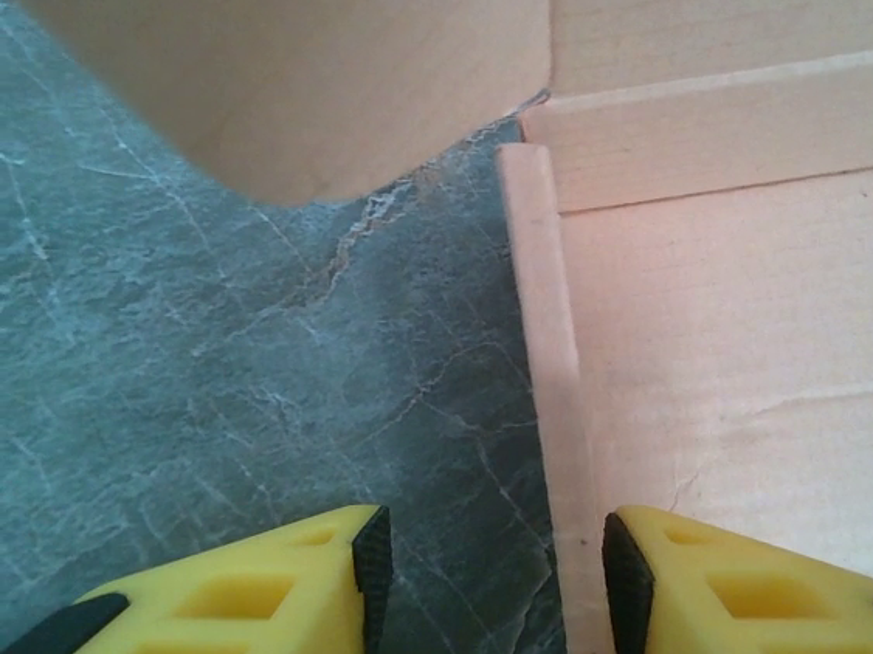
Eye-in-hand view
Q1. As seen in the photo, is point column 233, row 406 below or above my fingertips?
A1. above

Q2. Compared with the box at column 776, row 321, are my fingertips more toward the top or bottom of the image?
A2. bottom

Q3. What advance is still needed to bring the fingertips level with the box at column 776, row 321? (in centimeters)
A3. 4.1

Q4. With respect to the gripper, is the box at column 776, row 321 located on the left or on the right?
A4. right

